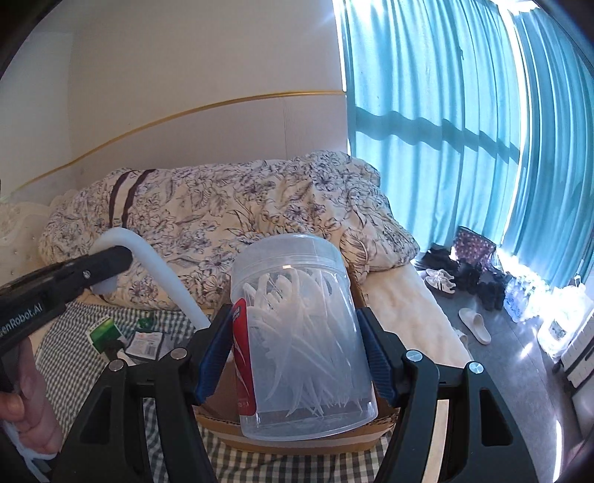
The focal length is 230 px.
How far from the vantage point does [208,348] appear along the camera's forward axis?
79mm

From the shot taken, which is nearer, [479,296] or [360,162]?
[360,162]

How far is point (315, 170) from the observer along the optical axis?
27.27 inches

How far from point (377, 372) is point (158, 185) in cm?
98.5

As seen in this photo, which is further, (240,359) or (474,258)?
(474,258)

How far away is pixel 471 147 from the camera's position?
1.121m

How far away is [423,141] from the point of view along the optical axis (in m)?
1.138

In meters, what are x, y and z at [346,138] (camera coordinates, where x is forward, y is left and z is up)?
(1.108, -0.267, 0.598)

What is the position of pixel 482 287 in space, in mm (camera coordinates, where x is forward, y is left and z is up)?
(1191, -1287, -263)

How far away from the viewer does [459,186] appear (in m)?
1.244

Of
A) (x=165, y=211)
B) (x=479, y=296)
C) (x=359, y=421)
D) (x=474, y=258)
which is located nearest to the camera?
(x=359, y=421)

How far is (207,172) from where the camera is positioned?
0.811 meters

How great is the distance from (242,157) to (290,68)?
560 mm

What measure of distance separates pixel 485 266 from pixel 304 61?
5.952ft

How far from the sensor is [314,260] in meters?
0.101

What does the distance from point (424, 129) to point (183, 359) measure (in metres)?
1.522

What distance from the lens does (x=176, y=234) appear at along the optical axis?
2.347 feet

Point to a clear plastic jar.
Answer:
[301, 334]
